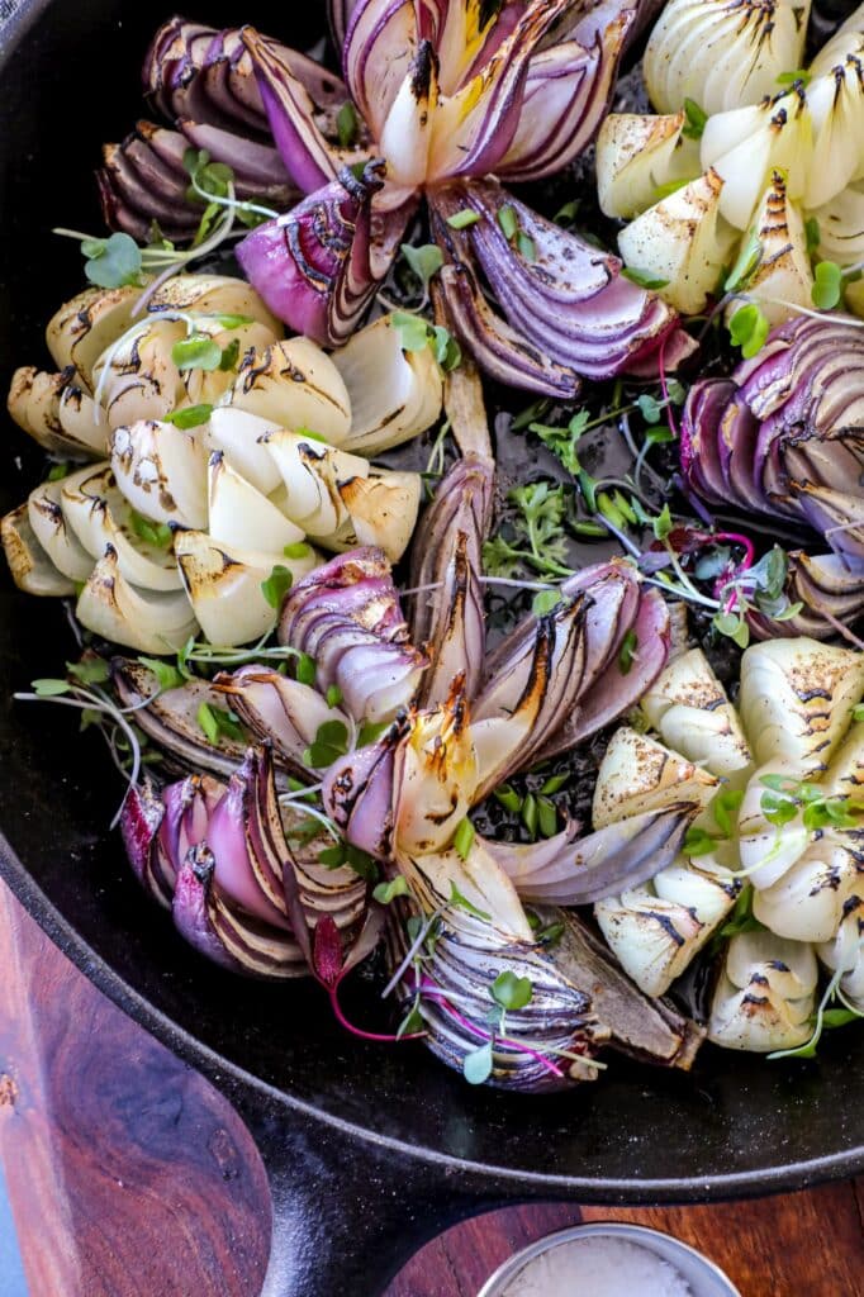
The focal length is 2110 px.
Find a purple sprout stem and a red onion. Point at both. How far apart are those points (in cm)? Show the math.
Purple sprout stem: pixel (483, 1034), depth ≈ 48.9 cm
Red onion: pixel (318, 259), depth ≈ 50.9 cm
Gap across the image ≈ 18.7 cm
Depth gap = 50.9 - 48.9 = 2.0 cm
Straight-line distance = sqrt(gap across the image^2 + depth gap^2) = sqrt(18.7^2 + 2.0^2) = 18.8 cm
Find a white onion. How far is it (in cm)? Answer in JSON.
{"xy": [682, 243], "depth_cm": 51.5}
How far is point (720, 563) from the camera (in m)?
0.523
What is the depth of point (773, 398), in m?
0.512
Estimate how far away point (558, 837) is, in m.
0.507
